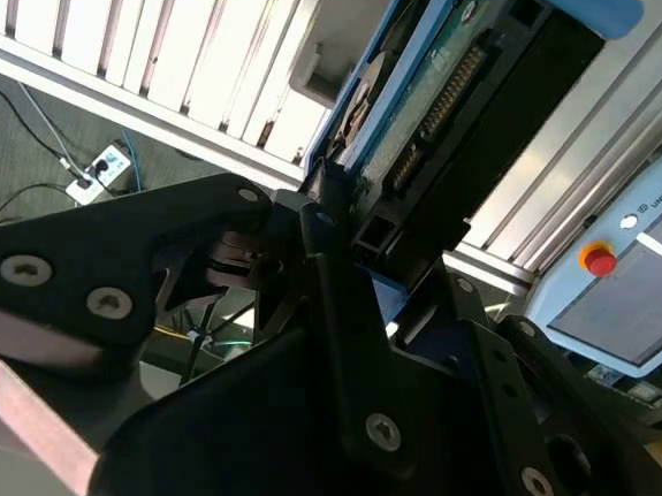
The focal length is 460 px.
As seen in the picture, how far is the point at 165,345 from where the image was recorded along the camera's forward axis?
5.541 feet

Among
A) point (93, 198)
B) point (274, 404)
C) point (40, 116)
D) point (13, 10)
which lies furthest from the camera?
point (93, 198)

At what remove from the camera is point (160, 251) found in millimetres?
85

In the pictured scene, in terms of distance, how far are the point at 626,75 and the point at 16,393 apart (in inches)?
20.32

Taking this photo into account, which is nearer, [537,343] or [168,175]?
[537,343]

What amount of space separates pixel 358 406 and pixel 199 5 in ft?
1.376

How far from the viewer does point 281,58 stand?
418 mm

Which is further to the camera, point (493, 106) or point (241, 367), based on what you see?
point (493, 106)

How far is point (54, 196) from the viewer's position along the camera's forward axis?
143.5cm

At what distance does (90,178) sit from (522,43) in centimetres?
149.0

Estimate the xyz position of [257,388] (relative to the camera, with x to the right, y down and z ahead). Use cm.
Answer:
(-1.1, 2.2, 7.1)

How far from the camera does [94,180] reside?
4.485ft

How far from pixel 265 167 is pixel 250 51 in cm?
11.6

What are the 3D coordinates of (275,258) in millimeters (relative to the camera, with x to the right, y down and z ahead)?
(-14, 3, 114)

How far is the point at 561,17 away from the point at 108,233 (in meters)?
0.095

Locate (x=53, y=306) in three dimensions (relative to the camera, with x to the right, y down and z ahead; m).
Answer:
(-0.039, 0.008, 0.064)

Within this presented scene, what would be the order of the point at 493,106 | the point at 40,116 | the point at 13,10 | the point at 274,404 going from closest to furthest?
1. the point at 274,404
2. the point at 493,106
3. the point at 13,10
4. the point at 40,116

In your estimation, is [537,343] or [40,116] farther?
[40,116]

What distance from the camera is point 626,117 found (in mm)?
443

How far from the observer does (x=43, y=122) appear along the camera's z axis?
4.294 feet

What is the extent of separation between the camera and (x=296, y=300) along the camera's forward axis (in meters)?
0.099

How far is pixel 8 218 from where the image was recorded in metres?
1.485

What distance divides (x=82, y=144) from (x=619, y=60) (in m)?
1.372
